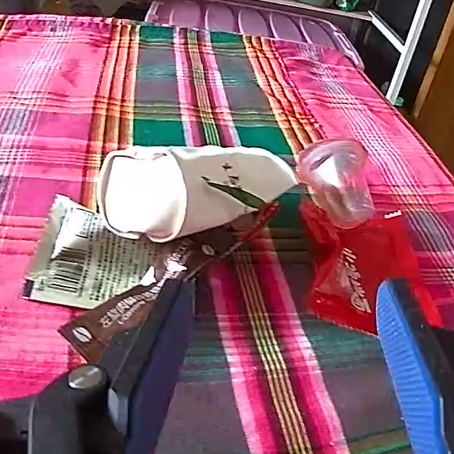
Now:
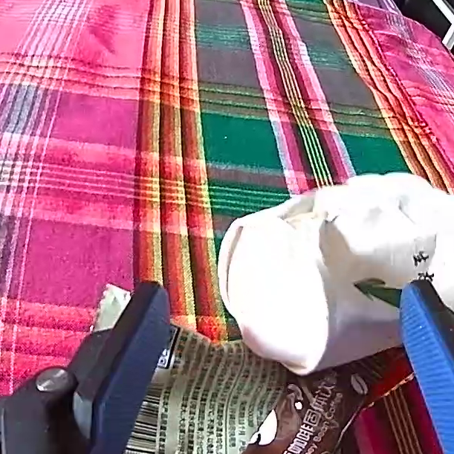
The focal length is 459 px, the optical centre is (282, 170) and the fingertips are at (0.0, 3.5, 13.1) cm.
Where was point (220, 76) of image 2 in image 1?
[150, 97]
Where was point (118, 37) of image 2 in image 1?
[80, 78]
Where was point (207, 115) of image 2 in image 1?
[138, 120]
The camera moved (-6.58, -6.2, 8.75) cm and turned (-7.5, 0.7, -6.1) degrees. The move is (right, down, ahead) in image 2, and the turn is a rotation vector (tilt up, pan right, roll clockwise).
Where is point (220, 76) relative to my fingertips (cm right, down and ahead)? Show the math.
In image 1: (150, 97)
Lens distortion: too large to triangulate
Depth ≈ 25.1 cm
Right of the camera = (x - centre x) · depth / focal length = (220 - 282) · 25.1 / 459 = -3.4 cm
Down from the camera = (y - centre y) · depth / focal length = (76 - 170) · 25.1 / 459 = -5.1 cm
Offset = (right, down, depth) - fingertips = (-3.4, -5.1, 25.1) - (0.0, 3.5, 13.1) = (-3.4, -8.6, 12.0) cm
If I closed now, would that point be between the fingertips? no
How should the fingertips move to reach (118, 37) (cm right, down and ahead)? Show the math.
In image 1: (80, 78)
Lens distortion: too large to triangulate
Depth ≈ 24.7 cm
Right of the camera ≈ -9.5 cm
Down from the camera ≈ -7.7 cm
Offset = (right, down, depth) - fingertips = (-9.5, -7.7, 24.7) - (0.0, 3.5, 13.1) = (-9.5, -11.2, 11.6) cm
If I closed now, would that point be between the fingertips? no
